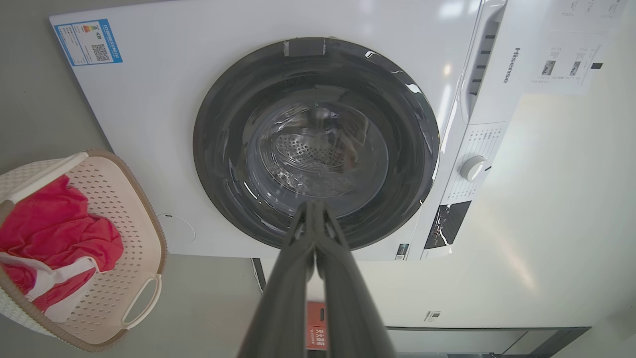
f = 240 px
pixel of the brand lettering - [510, 65]
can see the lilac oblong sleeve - No.
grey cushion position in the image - Not visible.
